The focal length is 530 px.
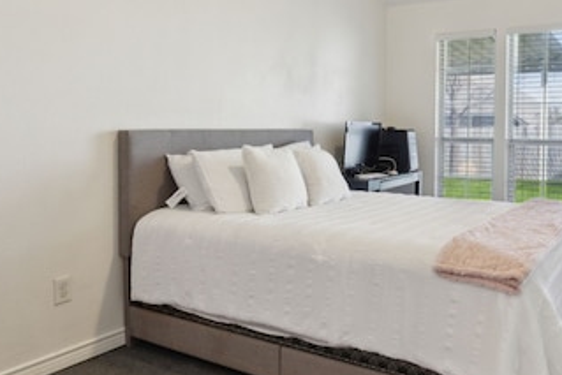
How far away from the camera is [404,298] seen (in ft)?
6.45

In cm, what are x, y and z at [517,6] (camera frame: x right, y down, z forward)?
(211, -162, 433)

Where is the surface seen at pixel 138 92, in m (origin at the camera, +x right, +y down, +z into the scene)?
(-0.75, -0.53, 3.00)

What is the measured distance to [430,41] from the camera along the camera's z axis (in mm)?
4906

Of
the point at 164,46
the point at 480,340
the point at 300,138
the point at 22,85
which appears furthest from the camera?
the point at 300,138

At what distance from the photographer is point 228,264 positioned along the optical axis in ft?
8.32

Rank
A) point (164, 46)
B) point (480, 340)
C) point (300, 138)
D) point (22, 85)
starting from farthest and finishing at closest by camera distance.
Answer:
point (300, 138) → point (164, 46) → point (22, 85) → point (480, 340)

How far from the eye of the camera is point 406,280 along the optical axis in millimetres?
1960

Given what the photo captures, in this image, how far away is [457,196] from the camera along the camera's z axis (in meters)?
4.98

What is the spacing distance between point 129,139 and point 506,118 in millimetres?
3300

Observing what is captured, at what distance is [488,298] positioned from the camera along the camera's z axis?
174 cm

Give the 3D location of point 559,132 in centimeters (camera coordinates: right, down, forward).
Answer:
(244, -47, 432)

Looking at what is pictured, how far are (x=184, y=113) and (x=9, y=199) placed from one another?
3.34 ft

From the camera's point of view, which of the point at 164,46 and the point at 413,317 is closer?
the point at 413,317

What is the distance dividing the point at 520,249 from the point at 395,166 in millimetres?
2762

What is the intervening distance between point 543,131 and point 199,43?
3.06 m

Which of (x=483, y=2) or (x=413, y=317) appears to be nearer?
(x=413, y=317)

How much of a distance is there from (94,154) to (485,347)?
2.07 meters

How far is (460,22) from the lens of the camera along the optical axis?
4.69m

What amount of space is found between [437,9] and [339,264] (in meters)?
3.58

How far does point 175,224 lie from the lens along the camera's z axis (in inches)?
110

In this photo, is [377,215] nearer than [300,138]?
Yes

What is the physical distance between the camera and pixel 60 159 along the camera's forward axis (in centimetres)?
274
